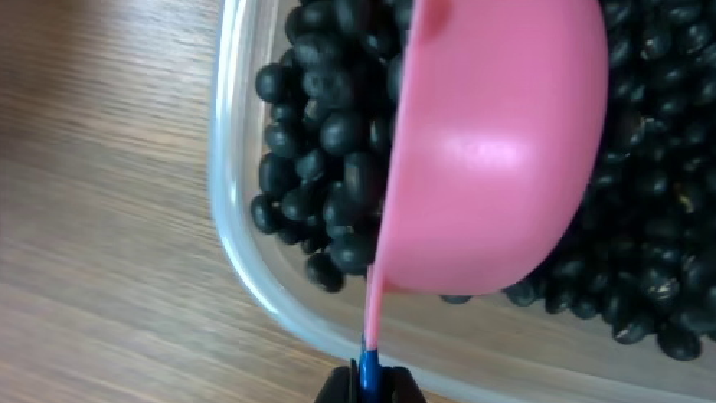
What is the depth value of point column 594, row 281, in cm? It's about 12.0 cm away.
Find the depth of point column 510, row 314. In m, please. Point column 510, row 314 sits about 0.172 m away.
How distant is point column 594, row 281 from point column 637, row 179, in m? 0.029 m or so.
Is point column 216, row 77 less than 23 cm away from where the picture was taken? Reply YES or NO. YES
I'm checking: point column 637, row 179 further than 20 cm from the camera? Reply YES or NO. NO
